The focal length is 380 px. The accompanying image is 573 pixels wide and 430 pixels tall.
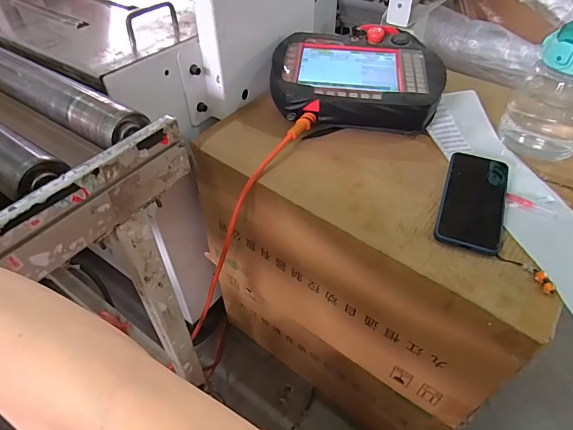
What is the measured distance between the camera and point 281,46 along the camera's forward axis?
26.62 inches

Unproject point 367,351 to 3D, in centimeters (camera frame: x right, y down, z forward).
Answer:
(12.8, 21.7, 61.1)

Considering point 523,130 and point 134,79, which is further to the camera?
point 523,130

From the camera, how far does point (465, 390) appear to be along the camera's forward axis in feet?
1.735

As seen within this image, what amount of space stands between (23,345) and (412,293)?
40.4cm

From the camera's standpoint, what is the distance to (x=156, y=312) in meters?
0.551

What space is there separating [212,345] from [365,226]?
0.668 metres

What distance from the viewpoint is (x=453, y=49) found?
101.9 centimetres

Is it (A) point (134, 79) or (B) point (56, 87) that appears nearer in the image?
(B) point (56, 87)

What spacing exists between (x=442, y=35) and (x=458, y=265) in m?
0.805

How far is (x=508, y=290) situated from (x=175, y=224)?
609 mm

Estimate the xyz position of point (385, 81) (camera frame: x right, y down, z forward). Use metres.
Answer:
(0.162, -0.217, 0.624)

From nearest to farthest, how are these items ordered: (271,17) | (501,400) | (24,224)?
(24,224)
(271,17)
(501,400)

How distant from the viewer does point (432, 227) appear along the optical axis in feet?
1.616

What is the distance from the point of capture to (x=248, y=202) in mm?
597

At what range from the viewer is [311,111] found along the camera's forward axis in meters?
0.603

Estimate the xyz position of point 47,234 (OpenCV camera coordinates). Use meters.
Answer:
(-0.223, 0.018, 0.358)

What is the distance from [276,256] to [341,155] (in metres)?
0.194

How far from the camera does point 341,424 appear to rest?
866 mm

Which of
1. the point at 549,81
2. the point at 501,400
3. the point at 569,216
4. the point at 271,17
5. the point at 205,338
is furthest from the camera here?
the point at 205,338

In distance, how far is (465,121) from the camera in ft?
2.128

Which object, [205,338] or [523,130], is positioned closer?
[523,130]

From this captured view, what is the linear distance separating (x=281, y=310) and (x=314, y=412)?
1.010 ft
